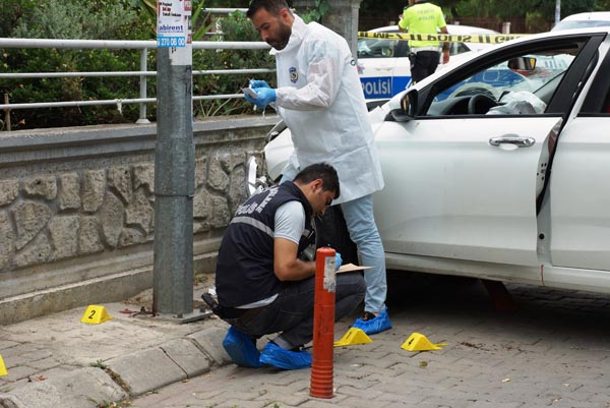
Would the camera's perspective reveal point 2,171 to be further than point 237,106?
No

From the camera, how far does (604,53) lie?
31.8ft

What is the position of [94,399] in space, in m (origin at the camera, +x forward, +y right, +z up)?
(7.91, -0.96, -0.89)

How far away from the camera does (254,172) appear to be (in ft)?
35.4

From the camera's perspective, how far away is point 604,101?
31.4 ft

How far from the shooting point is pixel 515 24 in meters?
61.9

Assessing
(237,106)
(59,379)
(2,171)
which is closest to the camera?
(59,379)

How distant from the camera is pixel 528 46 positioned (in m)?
10.1

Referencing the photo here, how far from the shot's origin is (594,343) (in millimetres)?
10045

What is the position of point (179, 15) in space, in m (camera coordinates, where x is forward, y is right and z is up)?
(9.63, -0.70, 1.05)

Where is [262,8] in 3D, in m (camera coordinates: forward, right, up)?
(9.59, -0.23, 1.08)

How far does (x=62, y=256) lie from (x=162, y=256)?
2.15 ft

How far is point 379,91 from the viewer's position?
80.0 ft

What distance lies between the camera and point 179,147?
981 cm

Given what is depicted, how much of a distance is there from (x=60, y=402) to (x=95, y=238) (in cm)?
284

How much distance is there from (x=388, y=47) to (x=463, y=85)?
17.3m

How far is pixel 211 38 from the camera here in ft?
49.0

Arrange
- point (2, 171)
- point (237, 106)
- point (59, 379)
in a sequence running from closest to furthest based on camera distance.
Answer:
1. point (59, 379)
2. point (2, 171)
3. point (237, 106)

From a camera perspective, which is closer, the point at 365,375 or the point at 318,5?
the point at 365,375

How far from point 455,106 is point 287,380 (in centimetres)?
270

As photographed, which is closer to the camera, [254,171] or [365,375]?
[365,375]

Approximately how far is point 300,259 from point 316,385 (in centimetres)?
104

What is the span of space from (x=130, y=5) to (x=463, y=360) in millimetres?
5926
